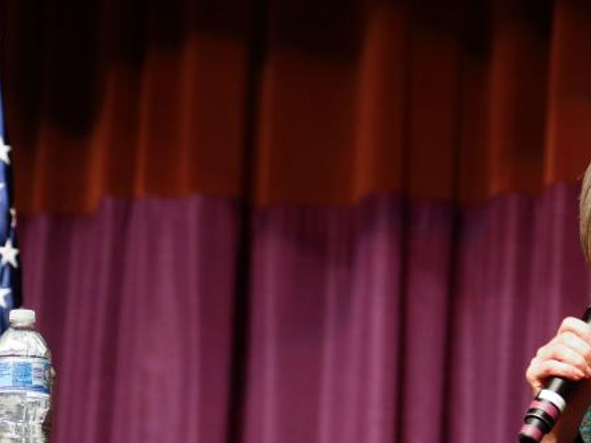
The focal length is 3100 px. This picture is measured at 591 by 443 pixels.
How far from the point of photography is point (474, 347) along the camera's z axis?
7.41 meters

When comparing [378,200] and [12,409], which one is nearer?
[12,409]

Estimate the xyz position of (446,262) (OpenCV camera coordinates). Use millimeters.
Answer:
(364, 99, 7465)

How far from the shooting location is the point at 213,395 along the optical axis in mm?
7744

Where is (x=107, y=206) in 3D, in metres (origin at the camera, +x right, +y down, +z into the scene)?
(-0.50, -0.04, 8.24)

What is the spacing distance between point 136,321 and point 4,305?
1453mm

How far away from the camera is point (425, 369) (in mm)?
7381

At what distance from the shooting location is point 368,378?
741cm

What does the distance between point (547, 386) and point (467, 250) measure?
401cm

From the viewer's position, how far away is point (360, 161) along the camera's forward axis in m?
7.72

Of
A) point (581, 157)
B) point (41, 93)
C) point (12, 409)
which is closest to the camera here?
point (12, 409)

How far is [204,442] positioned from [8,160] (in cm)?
119

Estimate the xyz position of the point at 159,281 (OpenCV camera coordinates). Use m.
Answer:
(-0.35, 0.15, 7.97)

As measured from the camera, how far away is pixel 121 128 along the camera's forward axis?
8346 mm

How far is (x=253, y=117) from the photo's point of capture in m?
8.15

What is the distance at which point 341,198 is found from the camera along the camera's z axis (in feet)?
25.9

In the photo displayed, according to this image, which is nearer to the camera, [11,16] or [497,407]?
[497,407]

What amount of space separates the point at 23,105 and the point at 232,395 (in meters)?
1.24

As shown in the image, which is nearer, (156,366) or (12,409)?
(12,409)

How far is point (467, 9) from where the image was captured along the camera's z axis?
779 cm

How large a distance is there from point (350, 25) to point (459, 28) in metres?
0.44

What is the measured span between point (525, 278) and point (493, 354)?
0.65 ft

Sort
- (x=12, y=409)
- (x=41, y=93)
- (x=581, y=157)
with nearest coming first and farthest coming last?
(x=12, y=409), (x=581, y=157), (x=41, y=93)
